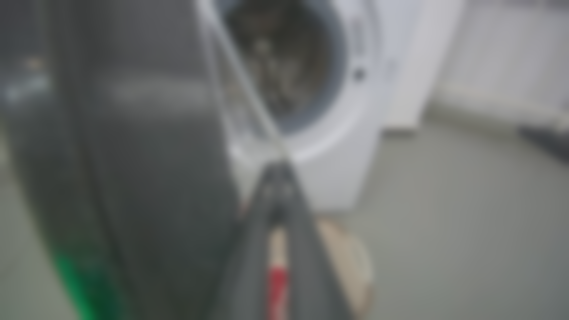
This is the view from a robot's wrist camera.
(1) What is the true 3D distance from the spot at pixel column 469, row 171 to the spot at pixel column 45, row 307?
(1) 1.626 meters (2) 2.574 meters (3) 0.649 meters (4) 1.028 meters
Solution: 1
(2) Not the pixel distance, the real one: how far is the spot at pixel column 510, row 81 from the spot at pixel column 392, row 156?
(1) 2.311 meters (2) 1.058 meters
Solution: 2
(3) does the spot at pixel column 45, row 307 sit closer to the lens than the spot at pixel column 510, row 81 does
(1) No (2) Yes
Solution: 2
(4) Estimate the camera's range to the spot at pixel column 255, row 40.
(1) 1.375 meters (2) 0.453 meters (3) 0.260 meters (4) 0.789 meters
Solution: 4
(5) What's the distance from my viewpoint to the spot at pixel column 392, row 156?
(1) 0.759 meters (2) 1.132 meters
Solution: 2
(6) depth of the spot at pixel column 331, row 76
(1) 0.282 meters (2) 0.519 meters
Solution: 2
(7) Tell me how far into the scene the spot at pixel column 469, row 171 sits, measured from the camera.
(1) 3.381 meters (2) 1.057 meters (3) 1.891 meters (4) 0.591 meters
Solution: 2
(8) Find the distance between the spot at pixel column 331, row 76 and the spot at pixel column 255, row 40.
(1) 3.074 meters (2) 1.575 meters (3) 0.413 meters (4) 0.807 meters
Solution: 3
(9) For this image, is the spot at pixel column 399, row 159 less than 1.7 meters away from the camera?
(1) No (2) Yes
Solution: 2
